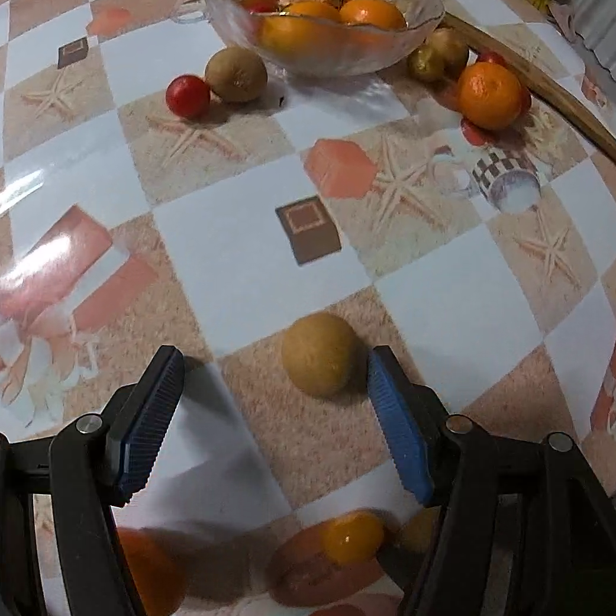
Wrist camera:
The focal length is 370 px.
1. Which side of the brown kiwi would I tap, right or left as seen in the image, to move it farther from the red fruit located at [187, 94]?
left
2. If this photo were flipped top-to-bottom, on which side would the red fruit located at [187, 94] appear, left or right?
left
3. Which of the brown kiwi or the red fruit located at [187, 94] sits with a smaller gap to the image's upper border?
the red fruit
